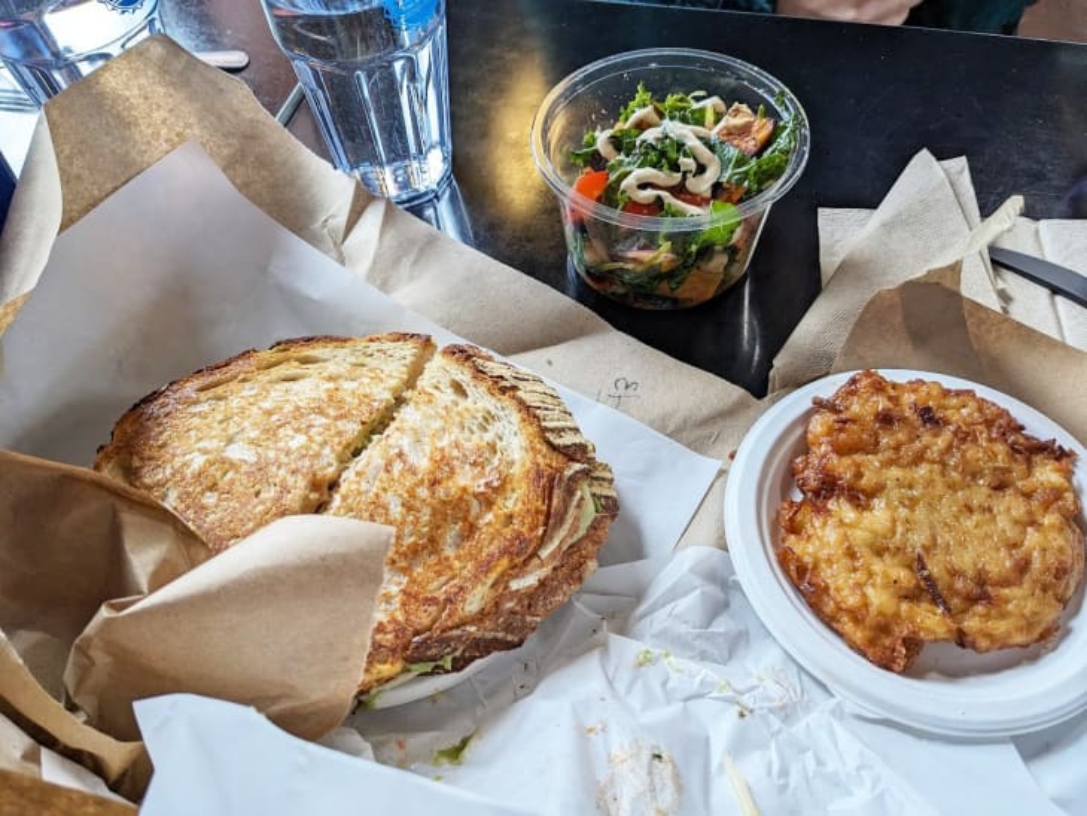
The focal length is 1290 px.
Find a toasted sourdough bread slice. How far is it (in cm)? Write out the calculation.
Location: (474, 512)
Endpoints: (435, 658), (512, 367)
Span in the image = sqrt((512 - 435)^2 + (658 - 367)^2) = 301 px
True span: about 10.4 cm
Distance from the camera = focal length * true span / span in the image = 1290 * 10.4 / 301 = 44.6 cm
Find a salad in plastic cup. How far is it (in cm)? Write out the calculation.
Location: (666, 169)
Endpoints: (571, 264), (767, 73)
Span in the image = sqrt((767 - 571)^2 + (264 - 73)^2) = 274 px
True span: about 11.2 cm
Distance from the camera = focal length * true span / span in the image = 1290 * 11.2 / 274 = 52.7 cm
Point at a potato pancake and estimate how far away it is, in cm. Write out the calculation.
Location: (929, 523)
Endpoints: (795, 460), (1075, 588)
Span in the image = sqrt((1075 - 795)^2 + (588 - 460)^2) = 308 px
True span: about 10.6 cm
Distance from the camera = focal length * true span / span in the image = 1290 * 10.6 / 308 = 44.4 cm
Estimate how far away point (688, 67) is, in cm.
58.0
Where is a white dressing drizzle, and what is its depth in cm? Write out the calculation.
Location: (696, 151)
Endpoints: (664, 122), (713, 183)
Span in the image = sqrt((713 - 664)^2 + (183 - 122)^2) = 78 px
True span: about 3.1 cm
Distance from the camera = focal length * true span / span in the image = 1290 * 3.1 / 78 = 51.3 cm
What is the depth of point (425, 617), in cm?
42.1
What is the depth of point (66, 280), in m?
0.482
